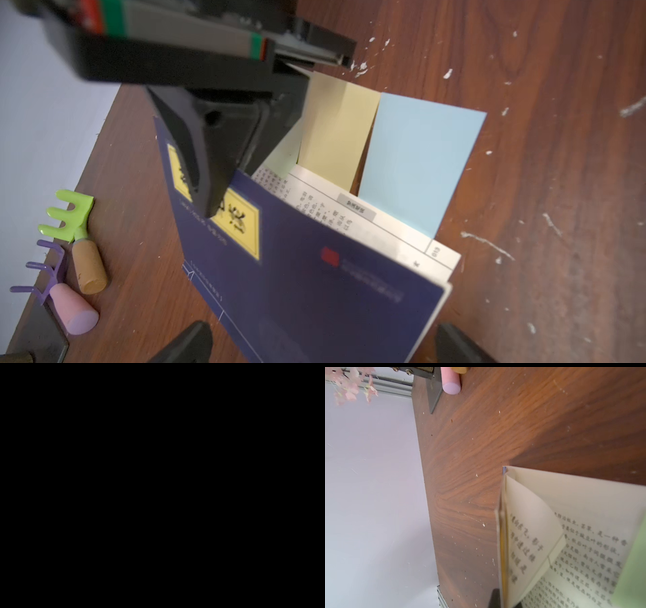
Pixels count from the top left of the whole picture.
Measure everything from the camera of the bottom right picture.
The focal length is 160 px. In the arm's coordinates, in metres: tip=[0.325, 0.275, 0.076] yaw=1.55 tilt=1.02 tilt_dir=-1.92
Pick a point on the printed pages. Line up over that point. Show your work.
Printed pages: pixel (574, 561)
Going straight down, the gripper lands at: (557, 565)
Error right in the picture: about 0.012 m
Error up in the picture: about 0.008 m
Picture right, in the arm's axes = (cos(yaw), sin(yaw)) = (cos(1.55), sin(1.55)) = (0.021, 1.000)
Picture up, in the arm's axes = (-sin(yaw), cos(yaw)) = (-1.000, 0.021)
Move = error right * picture right + error up * picture up = 0.012 * (0.021, 1.000) + 0.008 * (-1.000, 0.021) = (-0.008, 0.012) m
Target = tip + move = (0.325, 0.275) + (-0.008, 0.012) = (0.317, 0.287) m
Distance to move = sqrt((-0.008)^2 + 0.012^2) = 0.014 m
Lined up to begin with (within 0.02 m)? 0.014 < 0.02, so yes
